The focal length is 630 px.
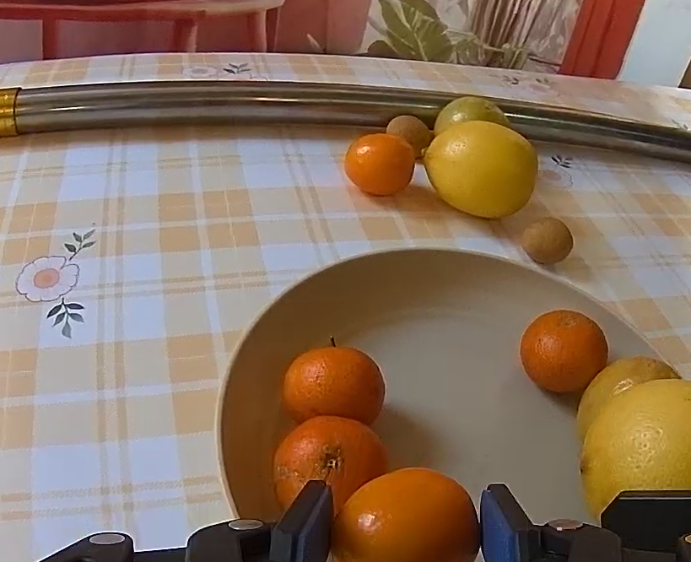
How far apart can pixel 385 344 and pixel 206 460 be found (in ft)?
0.295

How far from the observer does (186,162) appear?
35.7 cm

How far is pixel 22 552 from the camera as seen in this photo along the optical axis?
7.02 inches

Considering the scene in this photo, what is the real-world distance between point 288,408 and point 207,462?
0.038 metres

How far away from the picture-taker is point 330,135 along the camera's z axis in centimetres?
40.2

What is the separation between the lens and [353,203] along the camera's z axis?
1.150ft

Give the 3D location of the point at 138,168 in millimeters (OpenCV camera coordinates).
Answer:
(-119, -66, 346)

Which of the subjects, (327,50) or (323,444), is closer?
(323,444)

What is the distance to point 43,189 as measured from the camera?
0.320 metres

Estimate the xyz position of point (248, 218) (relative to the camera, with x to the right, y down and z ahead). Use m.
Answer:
(-0.051, -0.033, 0.327)

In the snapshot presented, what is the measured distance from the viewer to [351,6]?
76.9 centimetres

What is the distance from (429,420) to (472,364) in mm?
38

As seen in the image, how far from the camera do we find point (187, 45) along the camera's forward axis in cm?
76.1

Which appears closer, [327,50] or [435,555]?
[435,555]

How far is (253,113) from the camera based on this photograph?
1.262 ft

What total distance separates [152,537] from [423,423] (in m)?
0.110

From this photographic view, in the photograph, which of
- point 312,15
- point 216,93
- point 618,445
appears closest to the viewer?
point 618,445

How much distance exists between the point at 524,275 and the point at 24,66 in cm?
41.5

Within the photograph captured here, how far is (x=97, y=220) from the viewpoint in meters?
0.308

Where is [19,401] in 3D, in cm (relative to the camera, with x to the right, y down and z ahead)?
(-12.9, 4.4, 22.2)

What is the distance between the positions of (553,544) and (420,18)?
2.602 feet

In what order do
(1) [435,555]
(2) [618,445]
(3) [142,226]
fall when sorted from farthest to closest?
(3) [142,226] > (2) [618,445] > (1) [435,555]

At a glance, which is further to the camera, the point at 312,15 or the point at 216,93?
the point at 312,15
